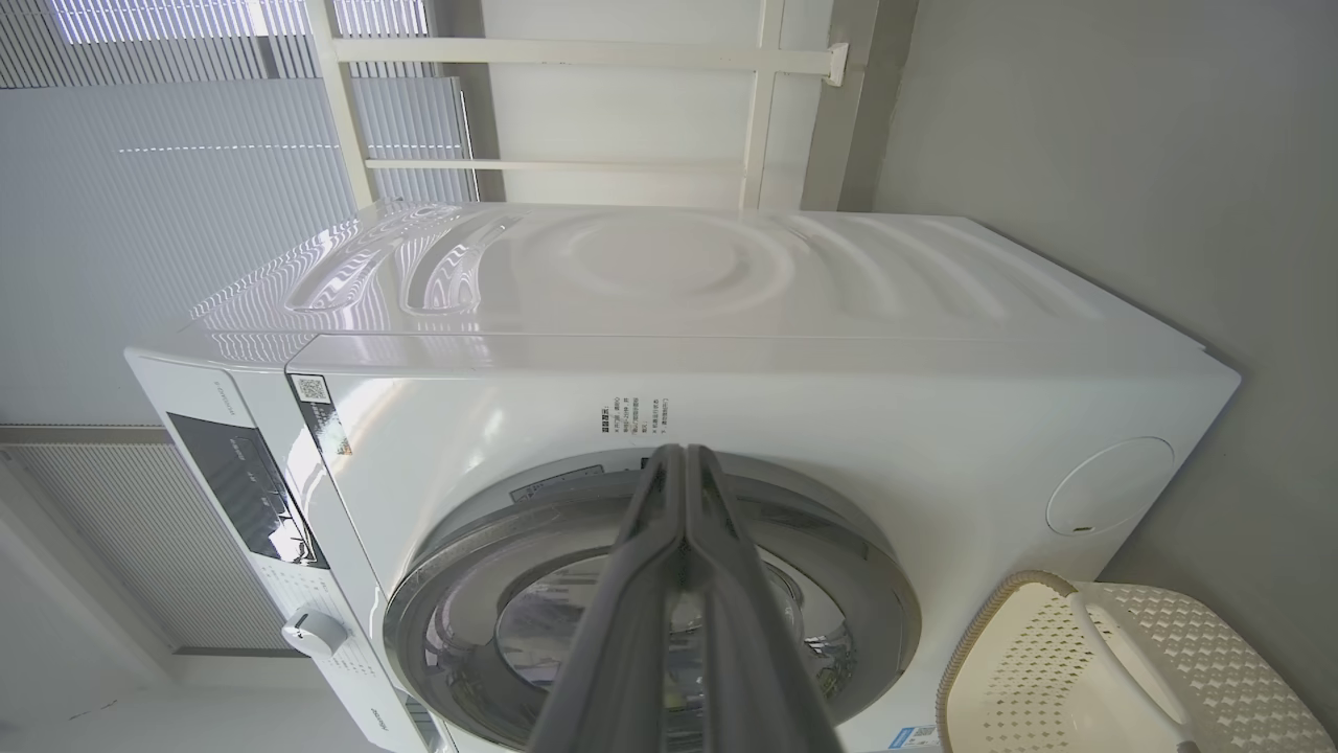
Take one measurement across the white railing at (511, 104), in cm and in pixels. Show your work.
Physical size ≈ 75.1 cm
Edge pixels: (329, 104), (770, 104)
Size in pixels = 770 - 329 = 441 px
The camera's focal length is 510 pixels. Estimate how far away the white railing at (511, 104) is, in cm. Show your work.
Distance = focal length × physical size / size in pixels = 510 × 75.1 / 441 = 86.9 cm
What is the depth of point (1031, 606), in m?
0.468
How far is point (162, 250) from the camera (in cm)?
107.8
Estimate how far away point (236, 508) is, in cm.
37.2
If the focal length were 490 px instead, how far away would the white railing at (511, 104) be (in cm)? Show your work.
Distance = focal length × physical size / size in pixels = 490 × 75.1 / 441 = 83.4 cm
